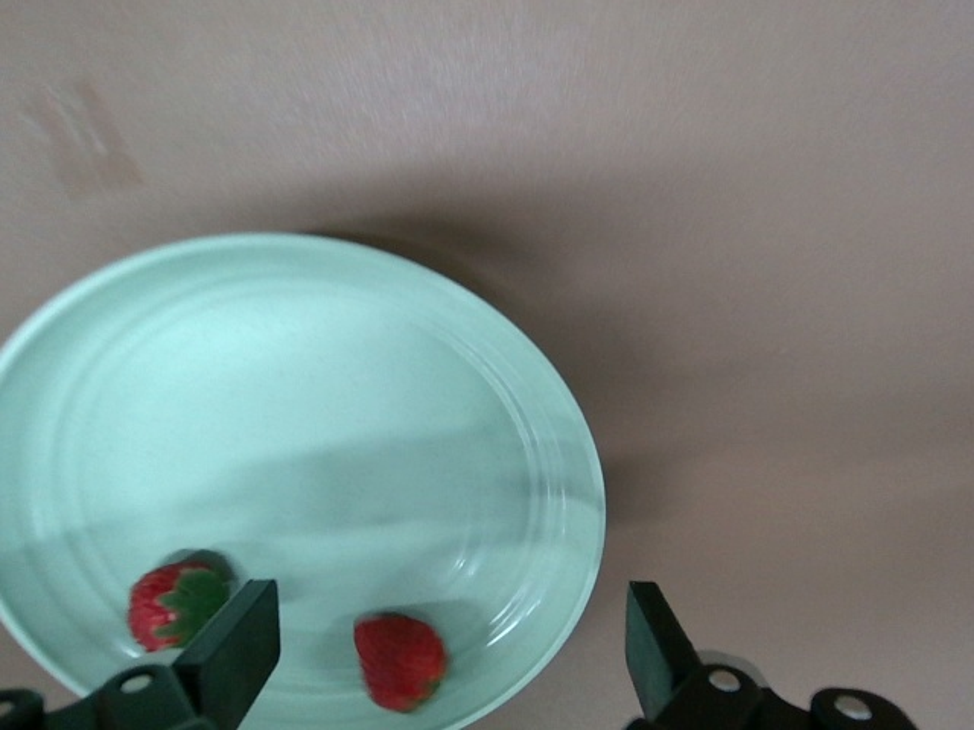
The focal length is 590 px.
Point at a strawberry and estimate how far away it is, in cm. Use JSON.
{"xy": [401, 650], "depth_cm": 21.3}
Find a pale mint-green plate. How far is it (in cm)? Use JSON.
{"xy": [299, 406], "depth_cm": 19.3}
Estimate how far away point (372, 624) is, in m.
0.219
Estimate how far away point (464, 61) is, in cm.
16.7
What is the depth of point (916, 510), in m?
0.234
